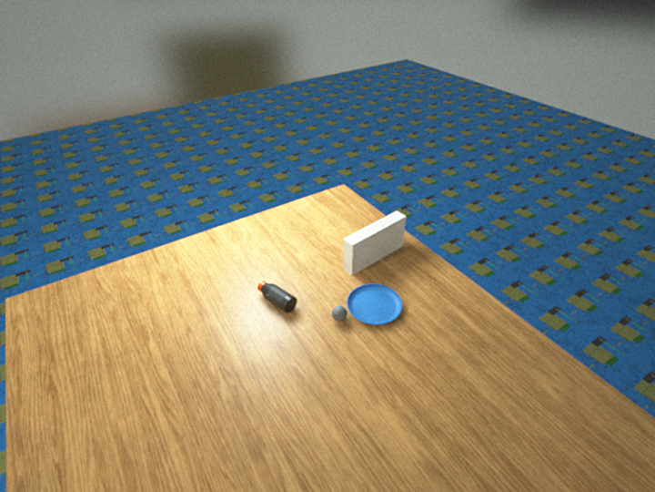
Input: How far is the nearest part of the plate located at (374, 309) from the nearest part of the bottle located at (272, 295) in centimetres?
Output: 13 cm
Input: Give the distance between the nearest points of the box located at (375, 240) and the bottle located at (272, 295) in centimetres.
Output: 19 cm
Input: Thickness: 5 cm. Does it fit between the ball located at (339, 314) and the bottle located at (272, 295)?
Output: yes
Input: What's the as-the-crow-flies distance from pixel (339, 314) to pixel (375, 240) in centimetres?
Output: 26 cm
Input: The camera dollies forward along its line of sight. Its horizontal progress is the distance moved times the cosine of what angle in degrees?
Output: 39°
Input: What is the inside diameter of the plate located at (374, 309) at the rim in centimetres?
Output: 14 cm
